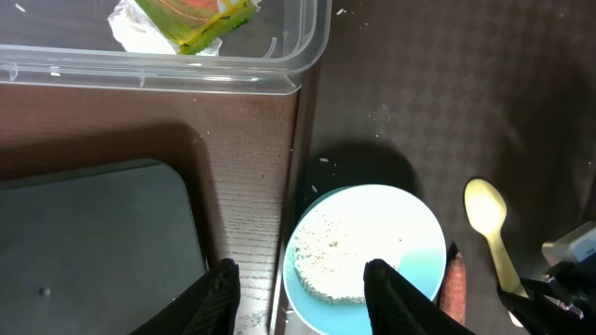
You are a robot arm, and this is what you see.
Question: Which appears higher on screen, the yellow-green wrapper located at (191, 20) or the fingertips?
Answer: The yellow-green wrapper located at (191, 20) is higher in the picture.

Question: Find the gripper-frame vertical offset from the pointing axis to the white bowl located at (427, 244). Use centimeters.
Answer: For the arm to point straight at the white bowl located at (427, 244), its up/down shift in the end effector's frame is 8.3 cm down.

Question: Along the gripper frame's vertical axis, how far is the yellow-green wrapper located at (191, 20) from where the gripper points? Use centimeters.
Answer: For the arm to point straight at the yellow-green wrapper located at (191, 20), its up/down shift in the gripper's own frame is 7.3 cm up.

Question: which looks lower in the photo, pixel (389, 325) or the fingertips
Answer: Pixel (389, 325) is lower in the photo.

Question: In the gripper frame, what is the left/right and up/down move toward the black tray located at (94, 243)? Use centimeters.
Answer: The sideways and vertical offset from the gripper's axis to the black tray located at (94, 243) is 15.8 cm left and 8.2 cm down.

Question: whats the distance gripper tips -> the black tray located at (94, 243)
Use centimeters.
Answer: About 21.0 cm from the black tray located at (94, 243).

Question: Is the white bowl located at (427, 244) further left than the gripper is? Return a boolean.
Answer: False

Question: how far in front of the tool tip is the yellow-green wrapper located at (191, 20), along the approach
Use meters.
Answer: Still 0.124 m.

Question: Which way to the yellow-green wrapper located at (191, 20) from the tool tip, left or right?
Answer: The yellow-green wrapper located at (191, 20)? left.

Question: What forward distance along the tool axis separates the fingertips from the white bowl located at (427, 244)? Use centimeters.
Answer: Around 11.3 cm forward.

